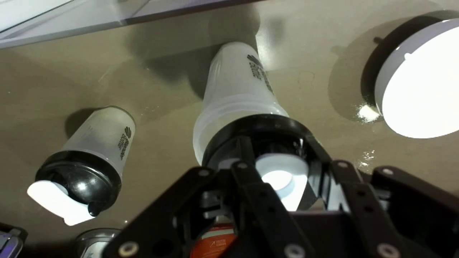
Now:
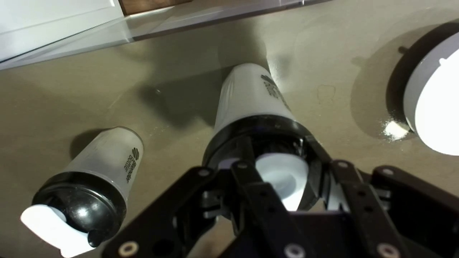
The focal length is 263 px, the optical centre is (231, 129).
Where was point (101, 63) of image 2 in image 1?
[92, 45]
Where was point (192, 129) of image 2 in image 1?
[181, 109]
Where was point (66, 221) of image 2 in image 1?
[68, 194]
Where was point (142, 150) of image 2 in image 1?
[134, 128]
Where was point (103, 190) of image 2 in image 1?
[100, 167]
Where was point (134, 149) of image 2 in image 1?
[126, 128]
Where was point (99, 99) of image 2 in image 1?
[91, 80]
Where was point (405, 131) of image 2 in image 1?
[377, 114]
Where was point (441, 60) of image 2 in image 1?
[406, 55]
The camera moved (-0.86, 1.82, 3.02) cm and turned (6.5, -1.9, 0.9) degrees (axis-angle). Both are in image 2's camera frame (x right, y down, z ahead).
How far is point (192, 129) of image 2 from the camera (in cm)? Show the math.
Match in image 1: (181, 109)
Lens distortion: small
Corrected for the turn = (181, 109) rotated by (-6.5, 1.9, -0.9) degrees = (190, 140)
Shift in y = 140 - 129 = 11 px
Pixels from centre = 140 - 129 = 11 px
Depth = (focal length * move down - pixels from centre * move ahead) / shift = (263 * 1.82 - 11 * 3.02) / 11 = (478.66 - 33.22) / 11 = 445.44 / 11 = 40.5 cm
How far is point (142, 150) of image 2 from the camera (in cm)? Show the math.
Match in image 1: (134, 128)
Lens distortion: small
Corrected for the turn = (134, 128) rotated by (-6.5, 1.9, -0.9) degrees = (143, 159)
Shift in y = 159 - 150 = 9 px, too small to triangulate
Depth by eye ≈ 41.6 cm
